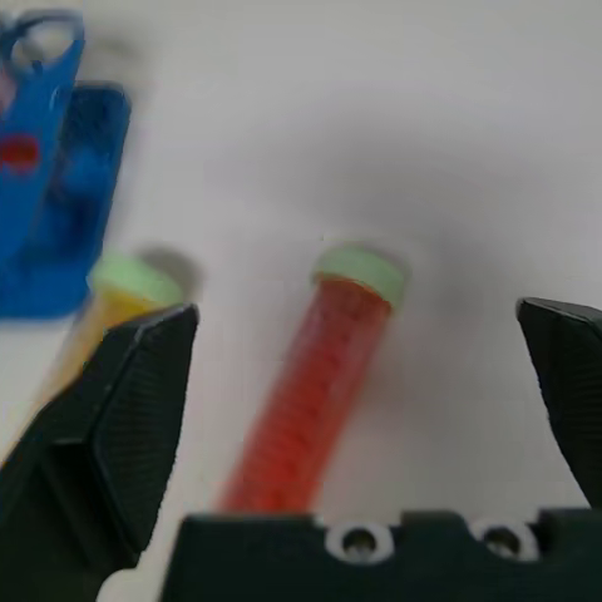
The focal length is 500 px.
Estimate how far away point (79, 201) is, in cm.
21.2
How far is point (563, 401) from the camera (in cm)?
8.5
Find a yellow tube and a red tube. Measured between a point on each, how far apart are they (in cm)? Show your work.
Yellow tube: at (124, 292), depth ≈ 18.3 cm
Red tube: at (305, 390), depth ≈ 16.6 cm
Gap across the image ≈ 7.5 cm
Depth gap = 18.3 - 16.6 = 1.7 cm
Total distance = sqrt(gap across the image^2 + depth gap^2) = sqrt(7.5^2 + 1.7^2) = 7.7 cm
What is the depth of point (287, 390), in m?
0.168
